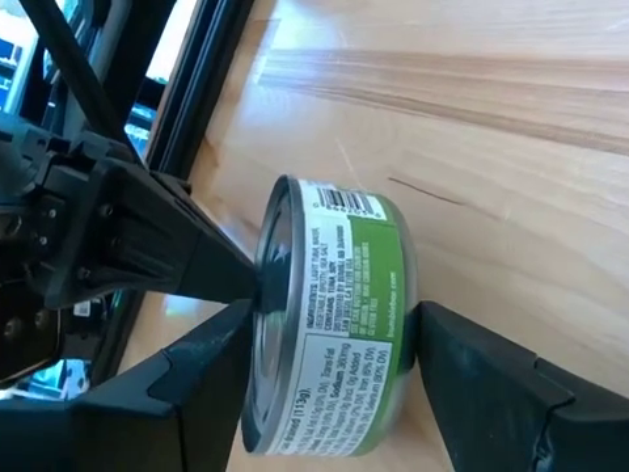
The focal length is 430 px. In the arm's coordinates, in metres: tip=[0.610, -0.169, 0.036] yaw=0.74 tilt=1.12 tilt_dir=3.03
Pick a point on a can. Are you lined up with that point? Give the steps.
Can: at (337, 262)
Spot straight below the gripper: (337, 314)
Offset right in the image ~ 0.011 m
Offset up in the image ~ 0.009 m
Image right, in the arm's axes = (cos(yaw), sin(yaw)) = (cos(0.74), sin(0.74)) = (0.738, 0.674)
Image up, in the arm's axes = (-sin(yaw), cos(yaw)) = (-0.674, 0.738)
Move = offset right * image right + offset up * image up = 0.011 * (0.738, 0.674) + 0.009 * (-0.674, 0.738) = (0.002, 0.014) m
New position = tip + move = (0.610, -0.169) + (0.002, 0.014) = (0.612, -0.155) m
Length of the move = sqrt(0.002**2 + 0.014**2) = 0.014 m
Lined up (within 0.02 m)? 0.014 < 0.02, so yes
